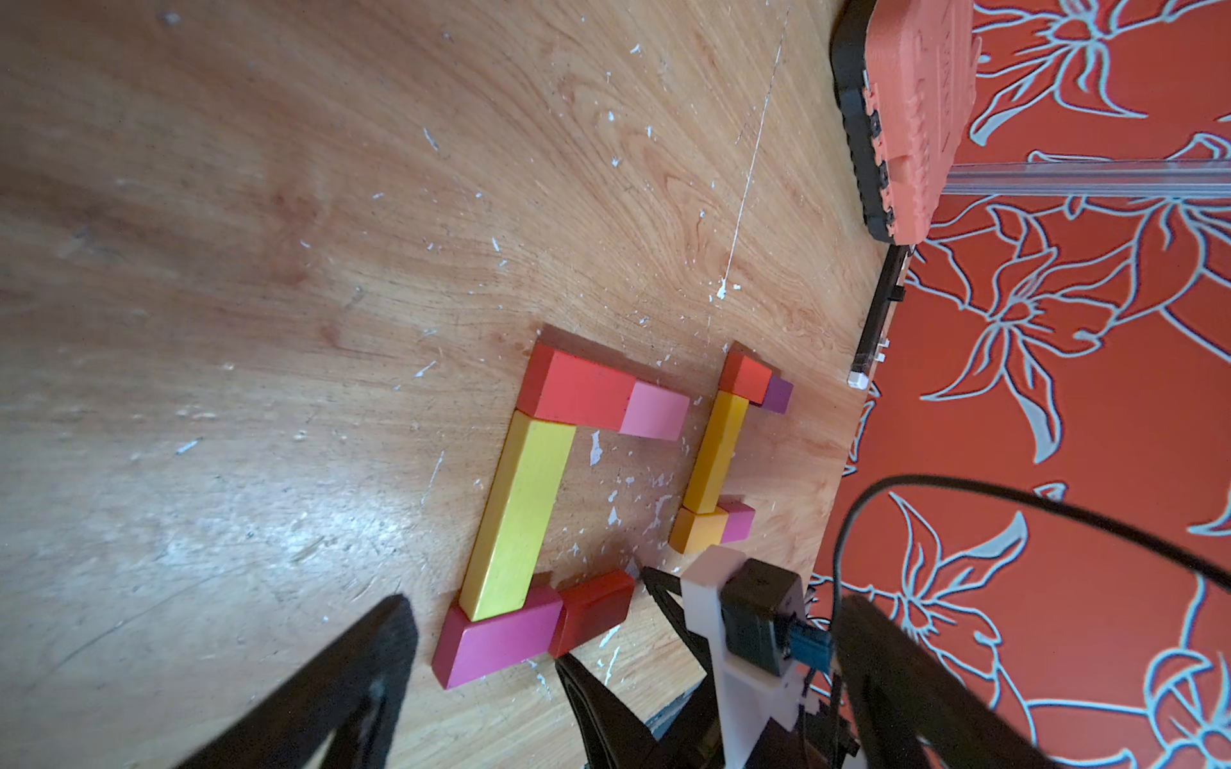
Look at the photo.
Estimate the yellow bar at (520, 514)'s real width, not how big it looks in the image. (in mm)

32 millimetres.

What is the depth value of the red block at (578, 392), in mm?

205 millimetres.

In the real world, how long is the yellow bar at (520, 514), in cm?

8.9 centimetres.

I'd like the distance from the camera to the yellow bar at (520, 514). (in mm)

198 millimetres.

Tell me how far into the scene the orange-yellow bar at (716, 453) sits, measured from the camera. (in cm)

32.9 centimetres.

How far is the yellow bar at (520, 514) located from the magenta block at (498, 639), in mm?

60 millimetres.

